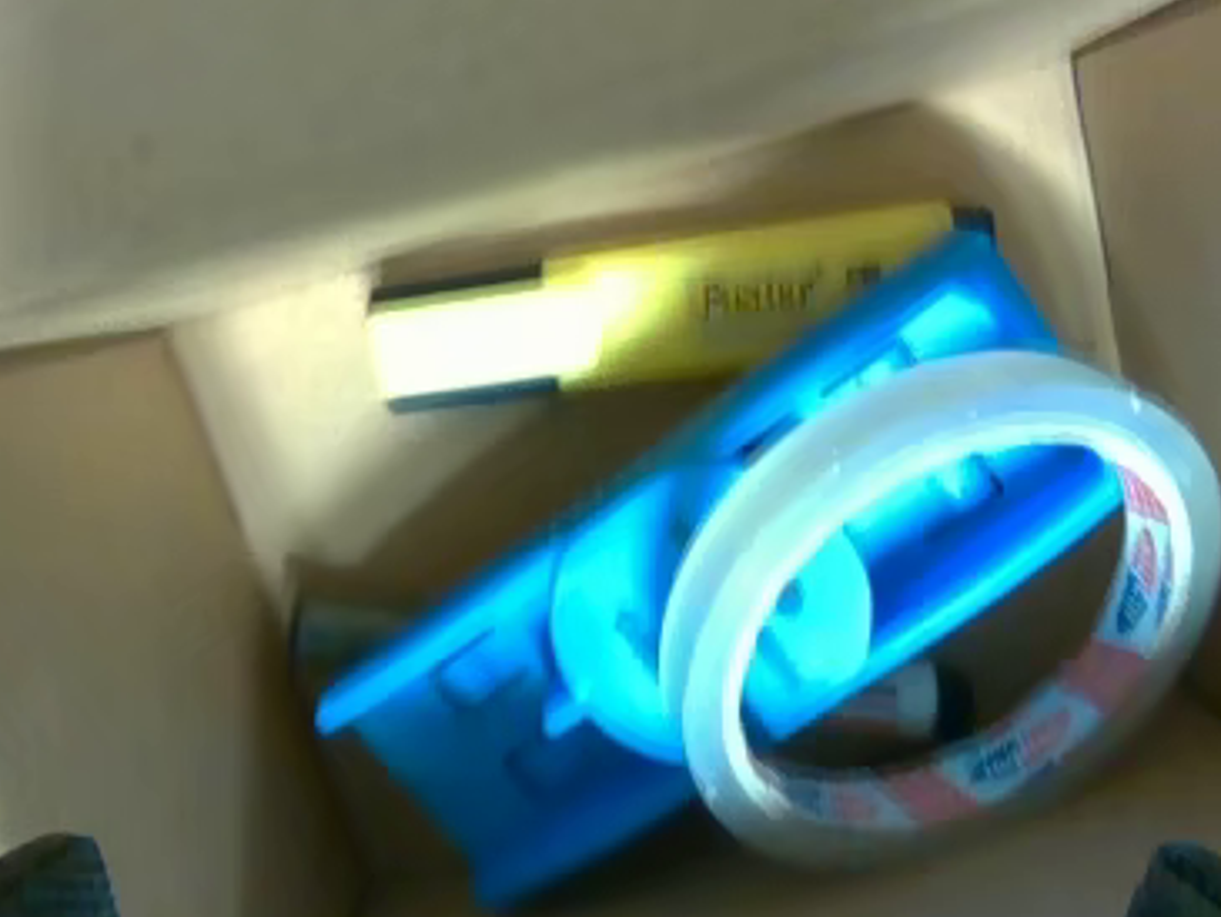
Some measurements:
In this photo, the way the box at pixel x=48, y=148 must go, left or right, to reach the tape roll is right.
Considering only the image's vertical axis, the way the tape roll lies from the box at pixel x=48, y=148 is down.
